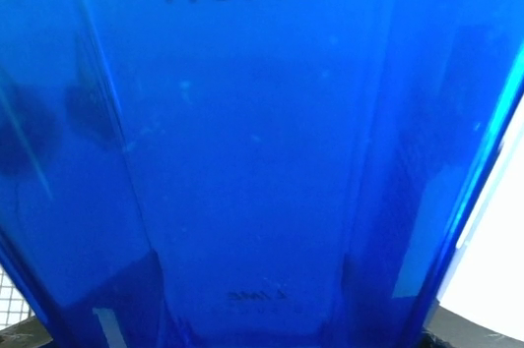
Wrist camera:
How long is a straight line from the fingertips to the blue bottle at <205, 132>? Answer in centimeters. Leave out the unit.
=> 9.8
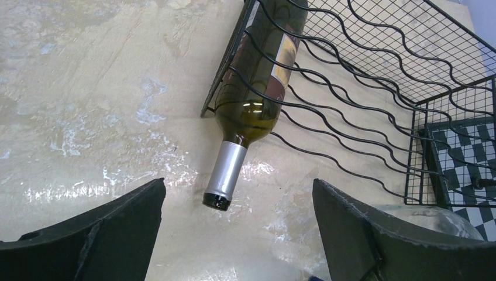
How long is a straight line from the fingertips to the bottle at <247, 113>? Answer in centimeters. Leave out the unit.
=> 12.2
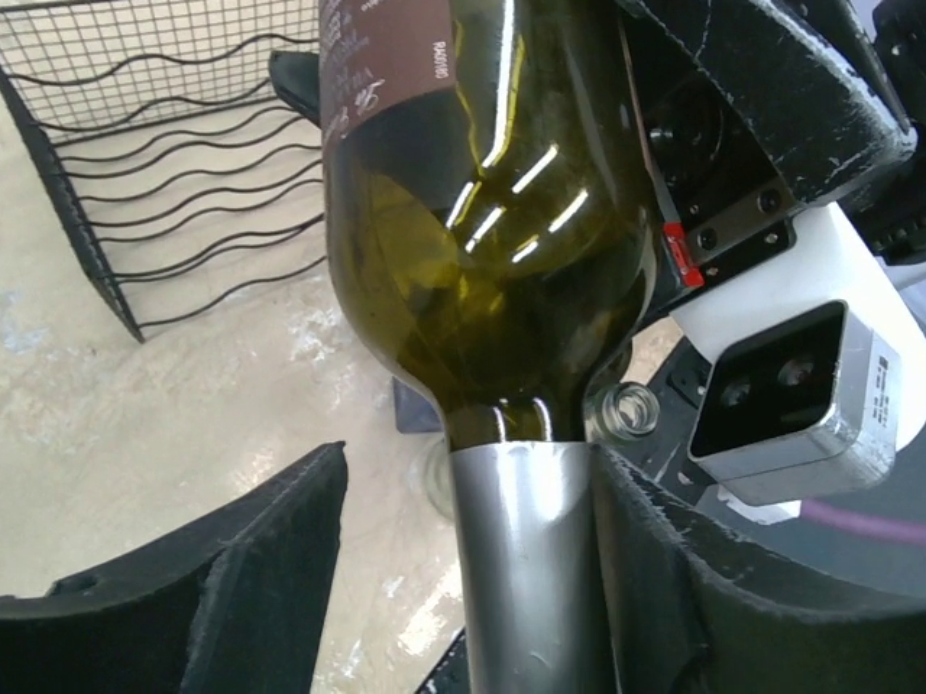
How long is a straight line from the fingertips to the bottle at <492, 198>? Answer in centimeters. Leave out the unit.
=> 6.2
